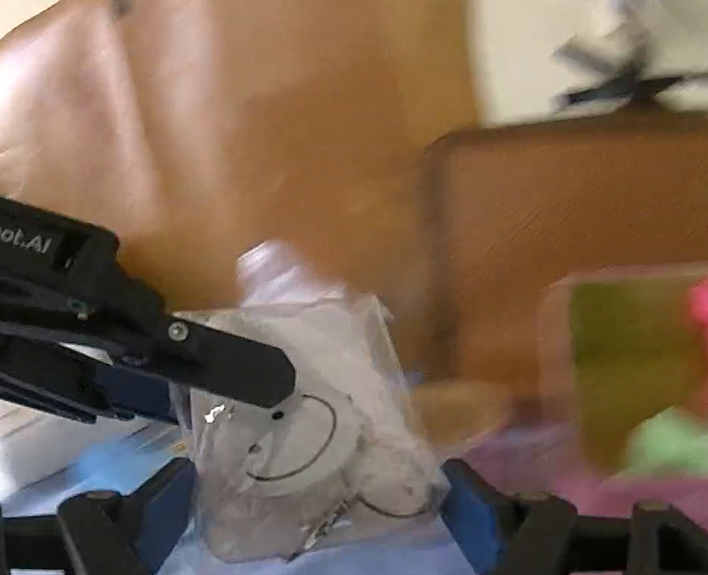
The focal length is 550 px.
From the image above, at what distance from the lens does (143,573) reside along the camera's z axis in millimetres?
63

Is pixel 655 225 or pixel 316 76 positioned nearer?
pixel 655 225

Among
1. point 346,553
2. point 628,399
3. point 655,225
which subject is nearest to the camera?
point 346,553

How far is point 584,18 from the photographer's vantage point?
48.7cm

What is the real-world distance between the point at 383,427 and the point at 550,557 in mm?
73

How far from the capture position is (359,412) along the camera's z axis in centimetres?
14.3

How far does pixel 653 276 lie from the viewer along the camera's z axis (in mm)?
417

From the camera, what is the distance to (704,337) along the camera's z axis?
39.7cm

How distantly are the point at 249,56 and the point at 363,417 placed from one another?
21.50 inches

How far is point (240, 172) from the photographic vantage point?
622 millimetres

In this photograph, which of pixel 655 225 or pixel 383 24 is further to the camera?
pixel 383 24

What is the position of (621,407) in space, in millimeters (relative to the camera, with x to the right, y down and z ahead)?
(193, 82, 359)

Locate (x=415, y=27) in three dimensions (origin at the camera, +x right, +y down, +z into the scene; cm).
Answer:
(6.7, -27.1, 53.2)

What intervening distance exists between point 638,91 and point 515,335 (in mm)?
280

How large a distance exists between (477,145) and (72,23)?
1.832 feet

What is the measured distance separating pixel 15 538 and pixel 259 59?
0.594 m

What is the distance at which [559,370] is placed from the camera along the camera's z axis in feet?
1.440

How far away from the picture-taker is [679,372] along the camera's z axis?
383 millimetres

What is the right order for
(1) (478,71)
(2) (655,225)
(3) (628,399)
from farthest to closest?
(1) (478,71)
(2) (655,225)
(3) (628,399)

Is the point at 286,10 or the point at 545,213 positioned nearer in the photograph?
the point at 545,213

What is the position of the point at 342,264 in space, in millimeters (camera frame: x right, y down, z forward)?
(-12, -26, 614)

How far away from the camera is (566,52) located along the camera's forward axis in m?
0.501

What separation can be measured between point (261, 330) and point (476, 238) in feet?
1.294
